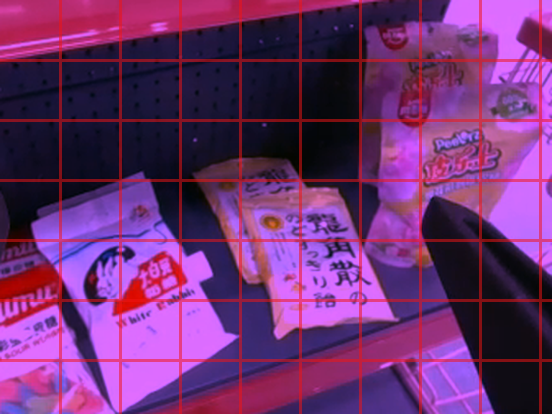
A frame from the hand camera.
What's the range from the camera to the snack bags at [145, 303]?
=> 0.512 m
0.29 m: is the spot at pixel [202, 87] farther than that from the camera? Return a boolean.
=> true
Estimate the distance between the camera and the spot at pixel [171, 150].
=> 0.656 m
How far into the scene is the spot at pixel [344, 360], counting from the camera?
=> 0.567 m
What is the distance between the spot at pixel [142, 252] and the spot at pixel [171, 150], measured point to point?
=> 0.162 m
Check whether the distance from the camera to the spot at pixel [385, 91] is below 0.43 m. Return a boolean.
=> false
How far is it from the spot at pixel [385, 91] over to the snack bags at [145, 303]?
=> 0.378 m
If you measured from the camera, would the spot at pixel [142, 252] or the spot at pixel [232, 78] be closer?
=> the spot at pixel [142, 252]
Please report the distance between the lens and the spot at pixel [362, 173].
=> 0.722 m
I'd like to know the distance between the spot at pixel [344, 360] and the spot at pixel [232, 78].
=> 0.334 m
